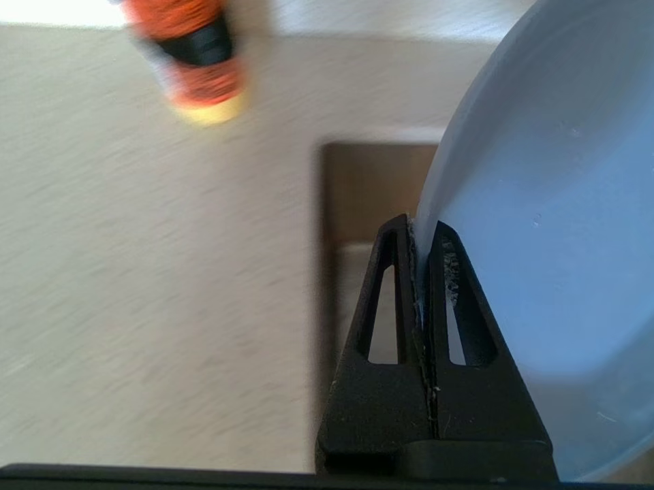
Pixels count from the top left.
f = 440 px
point [443, 93] camera distance: 36.2 cm
depth at point [112, 178]: 32.1 cm
Euclidean point [112, 178]–point [443, 93]: 26.1 cm
3D distance between point [28, 180] and point [289, 98]: 19.1 cm
camera range to point [156, 93]: 35.4 cm
point [28, 180] observed depth: 32.4 cm
